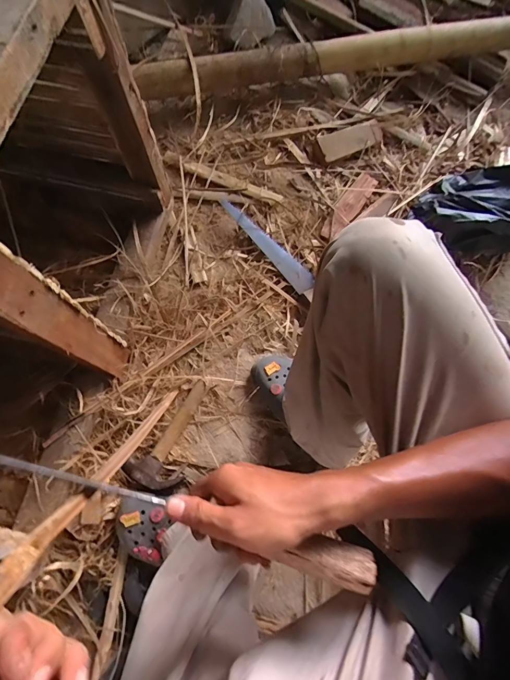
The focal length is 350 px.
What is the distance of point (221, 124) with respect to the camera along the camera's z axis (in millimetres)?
892

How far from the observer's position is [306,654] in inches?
12.27

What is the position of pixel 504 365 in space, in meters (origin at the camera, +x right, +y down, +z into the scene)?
(0.247, 0.025, 0.348)

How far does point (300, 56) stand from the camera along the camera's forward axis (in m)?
0.85

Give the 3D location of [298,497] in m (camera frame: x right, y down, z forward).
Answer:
(0.035, 0.128, 0.284)

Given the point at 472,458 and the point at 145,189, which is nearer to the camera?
the point at 472,458

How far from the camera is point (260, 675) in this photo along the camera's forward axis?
29.2cm

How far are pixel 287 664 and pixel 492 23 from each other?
1.29m

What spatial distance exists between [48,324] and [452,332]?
0.46 meters

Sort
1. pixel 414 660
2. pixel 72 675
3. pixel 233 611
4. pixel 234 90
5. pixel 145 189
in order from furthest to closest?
pixel 234 90
pixel 145 189
pixel 233 611
pixel 414 660
pixel 72 675

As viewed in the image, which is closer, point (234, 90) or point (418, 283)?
point (418, 283)

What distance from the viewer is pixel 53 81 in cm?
57.1

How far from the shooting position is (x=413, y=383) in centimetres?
34.0

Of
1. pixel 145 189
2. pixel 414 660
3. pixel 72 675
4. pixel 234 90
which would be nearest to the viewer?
pixel 72 675

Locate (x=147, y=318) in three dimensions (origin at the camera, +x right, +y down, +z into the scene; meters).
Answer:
(-0.221, -0.043, 0.720)

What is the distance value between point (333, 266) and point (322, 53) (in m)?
1.01

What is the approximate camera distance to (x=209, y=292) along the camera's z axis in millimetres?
767

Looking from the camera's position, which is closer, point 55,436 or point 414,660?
point 414,660

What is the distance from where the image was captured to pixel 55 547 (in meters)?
0.62

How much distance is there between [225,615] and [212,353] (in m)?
0.44

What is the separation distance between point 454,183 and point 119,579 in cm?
111.5

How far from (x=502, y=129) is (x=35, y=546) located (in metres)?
1.33

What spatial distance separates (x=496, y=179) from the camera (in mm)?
832
